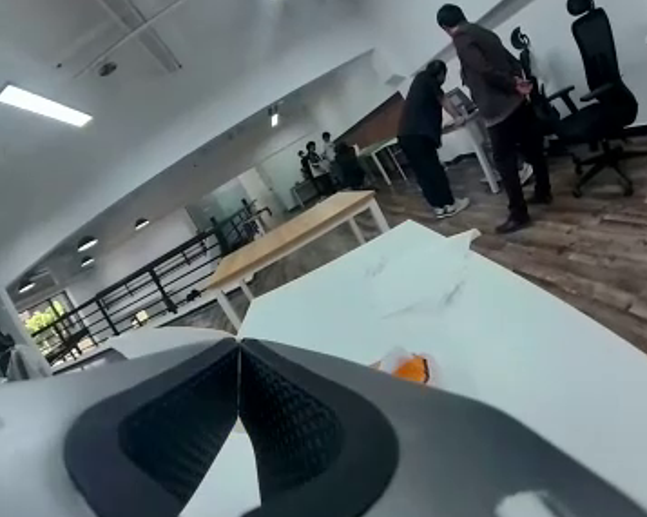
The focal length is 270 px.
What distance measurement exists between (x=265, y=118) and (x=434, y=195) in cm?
333.5

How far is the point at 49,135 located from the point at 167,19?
7.649 ft

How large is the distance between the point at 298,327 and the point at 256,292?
2632 millimetres

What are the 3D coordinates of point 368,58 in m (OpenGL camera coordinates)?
(0.814, 2.804, -3.427)

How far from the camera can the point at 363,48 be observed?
2.98m

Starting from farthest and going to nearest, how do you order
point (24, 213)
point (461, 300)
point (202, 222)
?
point (202, 222)
point (24, 213)
point (461, 300)

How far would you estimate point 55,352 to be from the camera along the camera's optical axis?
324.1 cm

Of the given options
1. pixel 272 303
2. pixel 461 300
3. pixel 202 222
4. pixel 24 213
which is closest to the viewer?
pixel 461 300

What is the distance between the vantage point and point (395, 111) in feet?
12.70

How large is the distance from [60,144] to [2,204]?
155.8 centimetres

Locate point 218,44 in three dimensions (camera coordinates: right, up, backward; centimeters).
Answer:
(-118.5, 268.6, -261.2)

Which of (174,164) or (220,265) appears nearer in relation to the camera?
(220,265)

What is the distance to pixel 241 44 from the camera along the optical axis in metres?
2.68

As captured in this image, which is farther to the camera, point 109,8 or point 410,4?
point 410,4

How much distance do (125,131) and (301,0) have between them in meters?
2.97

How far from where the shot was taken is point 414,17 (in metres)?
2.30

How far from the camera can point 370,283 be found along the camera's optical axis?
0.64 meters

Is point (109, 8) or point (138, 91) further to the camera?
point (138, 91)

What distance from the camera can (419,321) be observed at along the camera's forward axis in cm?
44.9

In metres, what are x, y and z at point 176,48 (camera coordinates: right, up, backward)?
(-1.589, 2.447, -2.276)

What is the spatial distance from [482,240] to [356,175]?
3.08 m

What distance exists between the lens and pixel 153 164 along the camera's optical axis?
2.88m

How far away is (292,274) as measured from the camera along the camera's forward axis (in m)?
3.17
